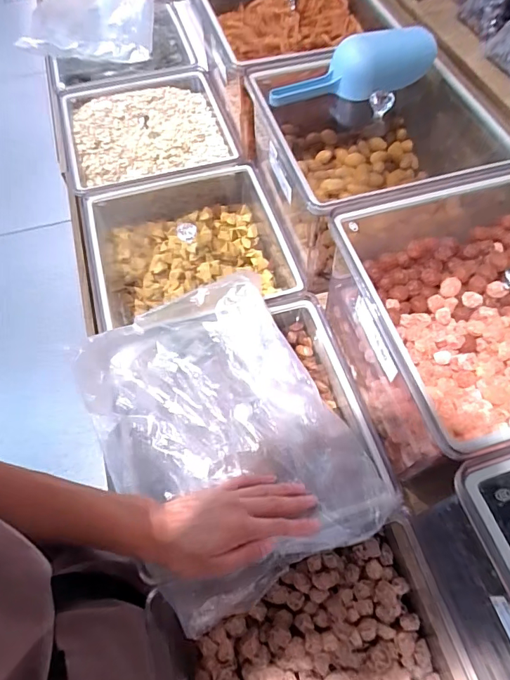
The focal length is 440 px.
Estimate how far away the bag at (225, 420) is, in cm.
51.6
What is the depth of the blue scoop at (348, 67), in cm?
60.9
